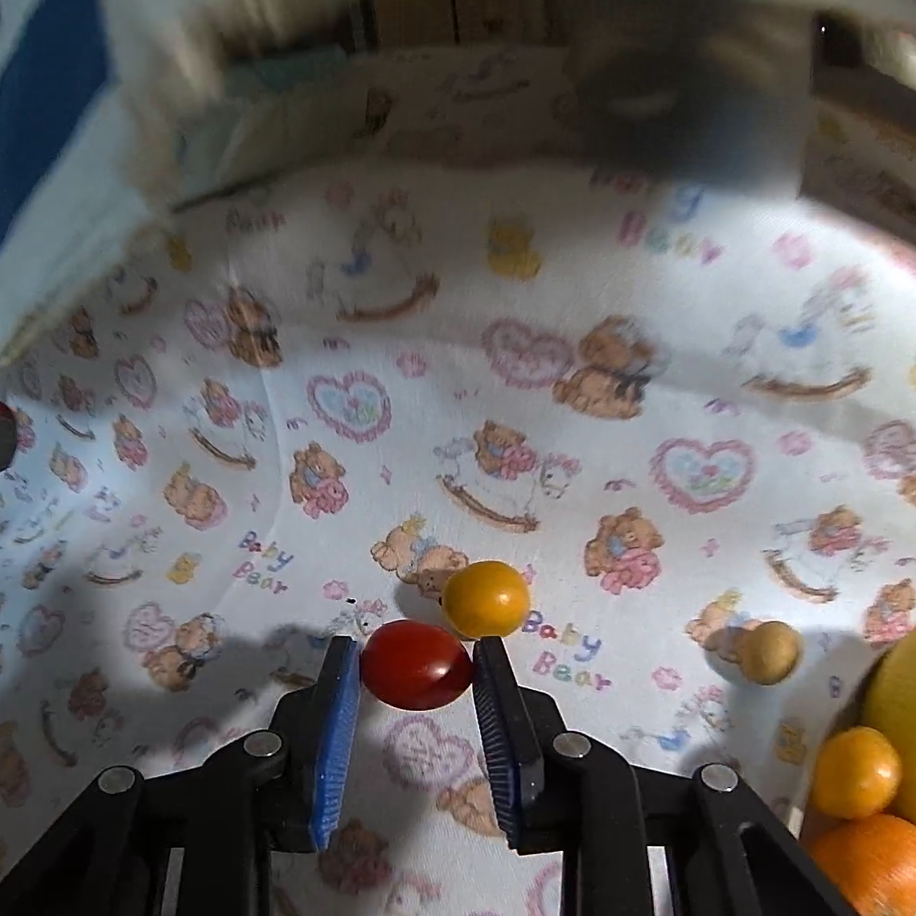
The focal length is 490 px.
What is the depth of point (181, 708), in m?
0.164
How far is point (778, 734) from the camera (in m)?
0.129
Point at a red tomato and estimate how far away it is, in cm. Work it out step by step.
Location: (413, 664)
Edge pixels: (406, 709), (427, 624)
Size in the image = √((427 − 406)² + (709 − 624)²) = 88 px
Real size ≈ 2.2 cm
Depth = focal length × real size / size in the image = 490 × 2.2 / 88 = 12.2 cm
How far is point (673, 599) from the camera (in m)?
0.170
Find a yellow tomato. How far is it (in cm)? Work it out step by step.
Location: (485, 599)
Edge pixels: (441, 602), (529, 596)
Size in the image = √((529 − 441)² + (602 − 596)²) = 88 px
Real size ≈ 2.9 cm
Depth = focal length × real size / size in the image = 490 × 2.9 / 88 = 16.1 cm
